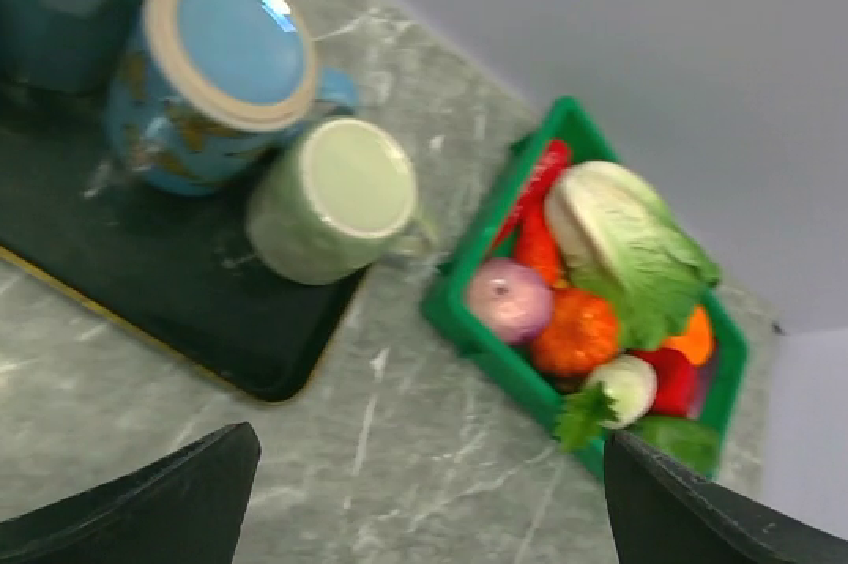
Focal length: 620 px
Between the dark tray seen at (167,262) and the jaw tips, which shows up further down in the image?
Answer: The jaw tips
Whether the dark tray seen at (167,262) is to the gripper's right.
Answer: No
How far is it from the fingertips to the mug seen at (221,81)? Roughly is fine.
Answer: 9 in
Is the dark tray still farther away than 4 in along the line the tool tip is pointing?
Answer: Yes
